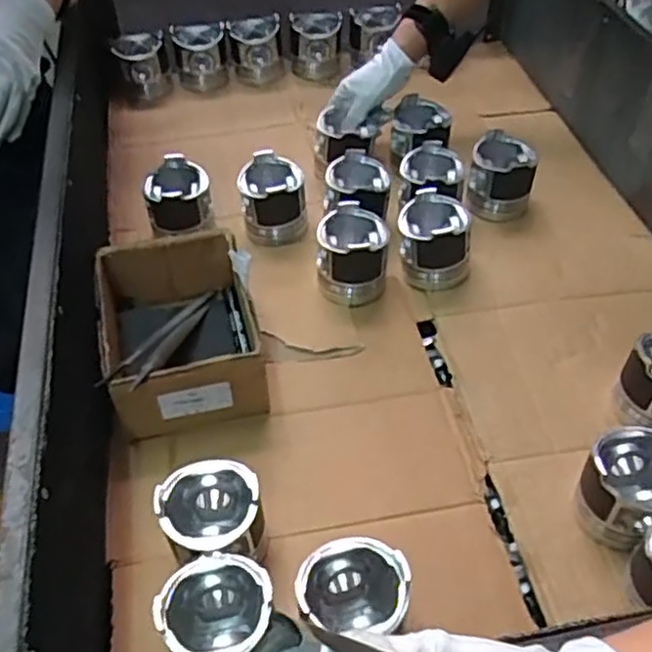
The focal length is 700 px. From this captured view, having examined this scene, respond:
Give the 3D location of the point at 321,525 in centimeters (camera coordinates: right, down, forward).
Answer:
(-0.5, 18.5, 63.8)

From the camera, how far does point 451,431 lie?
722 mm

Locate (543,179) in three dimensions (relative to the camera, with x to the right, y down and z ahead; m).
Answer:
(0.325, -0.219, 1.053)

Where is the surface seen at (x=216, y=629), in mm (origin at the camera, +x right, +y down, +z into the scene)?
(-89, 247, 558)

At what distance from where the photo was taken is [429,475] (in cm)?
67.7

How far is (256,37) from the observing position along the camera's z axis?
4.009 ft

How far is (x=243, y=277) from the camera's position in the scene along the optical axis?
724 mm

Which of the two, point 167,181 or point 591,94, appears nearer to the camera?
point 167,181

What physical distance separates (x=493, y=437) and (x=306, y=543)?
22.1 centimetres

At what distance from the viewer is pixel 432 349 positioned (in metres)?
0.820

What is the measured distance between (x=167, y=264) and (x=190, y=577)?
15.04 inches

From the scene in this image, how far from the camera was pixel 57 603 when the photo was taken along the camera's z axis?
0.569 meters

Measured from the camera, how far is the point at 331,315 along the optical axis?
2.703 ft

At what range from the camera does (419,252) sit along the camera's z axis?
84.2cm

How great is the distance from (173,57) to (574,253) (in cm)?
72.2

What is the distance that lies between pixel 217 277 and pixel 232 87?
0.526m

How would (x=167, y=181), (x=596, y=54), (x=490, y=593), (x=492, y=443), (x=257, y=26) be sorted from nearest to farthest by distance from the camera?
(x=490, y=593), (x=492, y=443), (x=167, y=181), (x=596, y=54), (x=257, y=26)

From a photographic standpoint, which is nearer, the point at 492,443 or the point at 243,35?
the point at 492,443

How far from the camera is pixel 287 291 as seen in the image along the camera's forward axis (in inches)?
32.95

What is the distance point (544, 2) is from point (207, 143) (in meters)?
0.620

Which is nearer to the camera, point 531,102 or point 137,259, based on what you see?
point 137,259

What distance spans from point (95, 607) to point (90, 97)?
0.811 m

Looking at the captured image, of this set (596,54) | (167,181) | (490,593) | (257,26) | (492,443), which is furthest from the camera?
(257,26)
